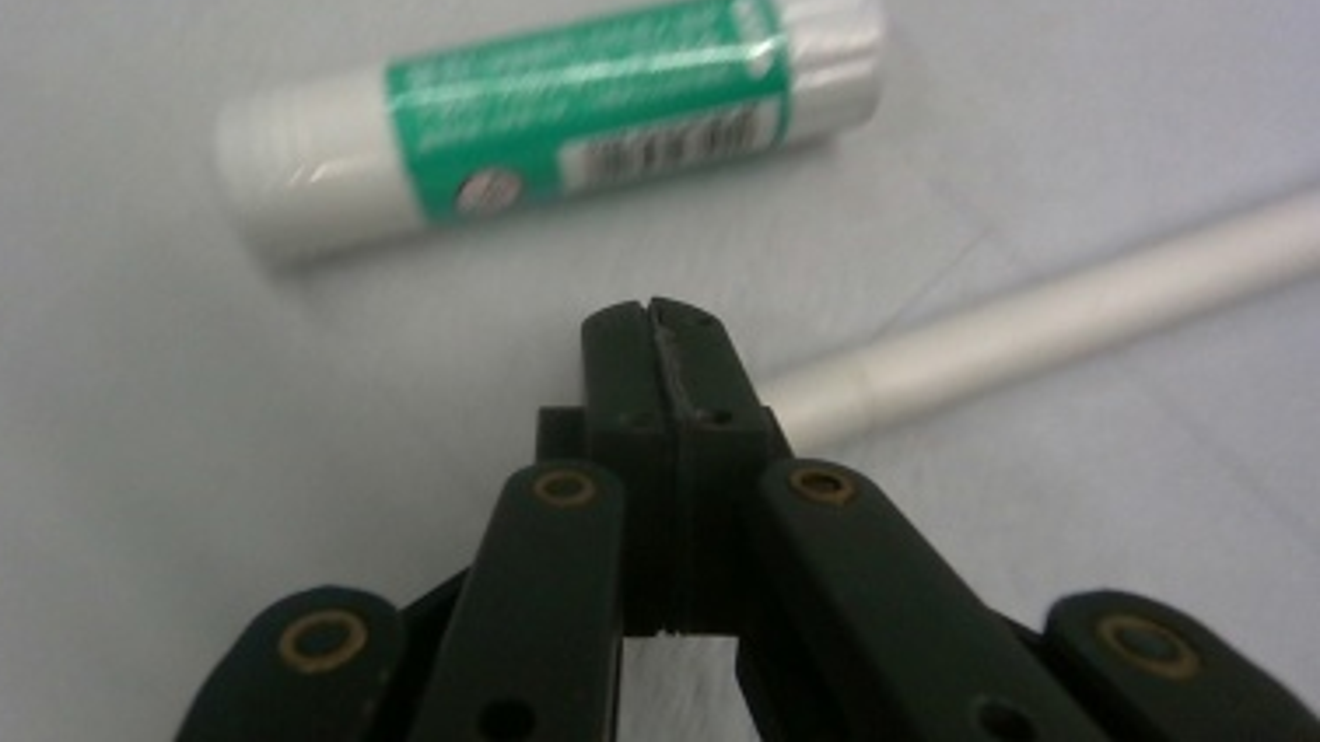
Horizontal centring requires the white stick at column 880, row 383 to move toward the left.
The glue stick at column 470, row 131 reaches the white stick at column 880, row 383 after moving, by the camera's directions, 64 mm to the right, 37 mm down and 17 mm forward.
